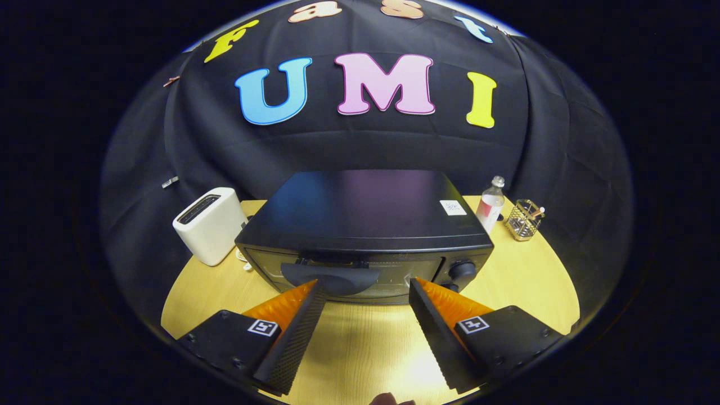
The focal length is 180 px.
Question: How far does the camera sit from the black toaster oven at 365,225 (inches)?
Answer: 8.4 in

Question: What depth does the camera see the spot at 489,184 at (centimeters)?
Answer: 80.8 cm

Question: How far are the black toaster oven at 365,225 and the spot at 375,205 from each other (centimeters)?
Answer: 4.6 cm

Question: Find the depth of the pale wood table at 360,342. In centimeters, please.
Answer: 22.3 cm

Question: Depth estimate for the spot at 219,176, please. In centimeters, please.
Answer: 67.3 cm

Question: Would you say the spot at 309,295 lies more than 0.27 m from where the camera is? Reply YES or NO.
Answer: NO

